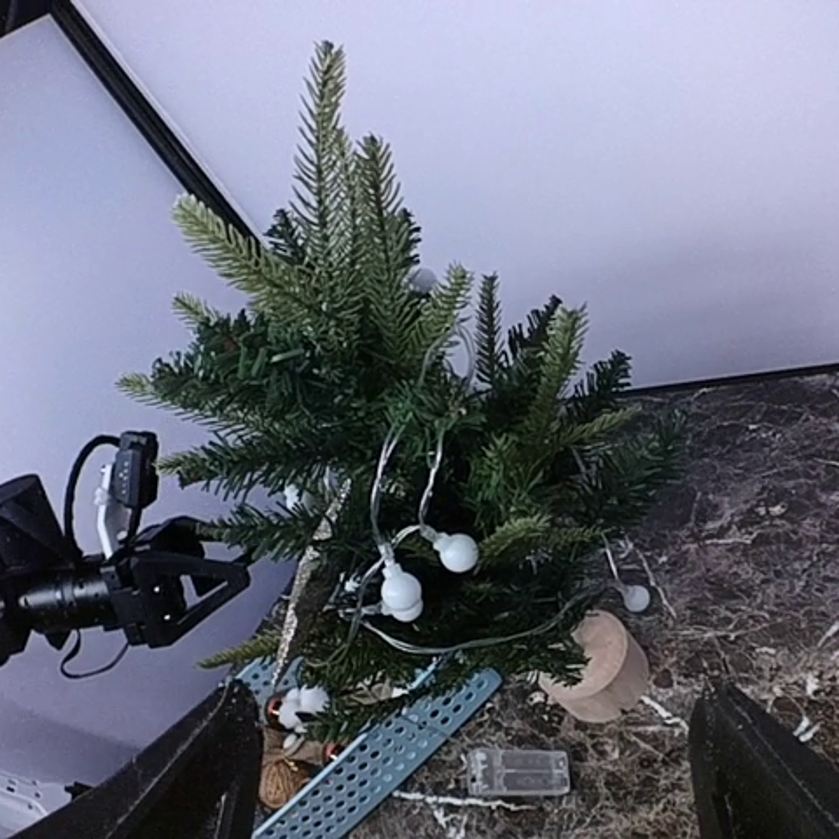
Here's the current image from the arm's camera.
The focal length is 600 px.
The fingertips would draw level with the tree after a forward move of 6.2 inches.
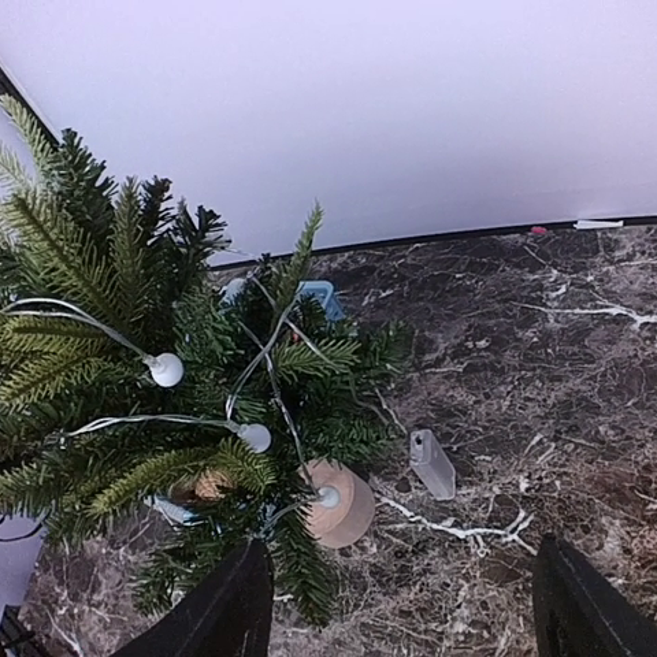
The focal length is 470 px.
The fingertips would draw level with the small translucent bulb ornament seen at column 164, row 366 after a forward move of 4.2 inches.
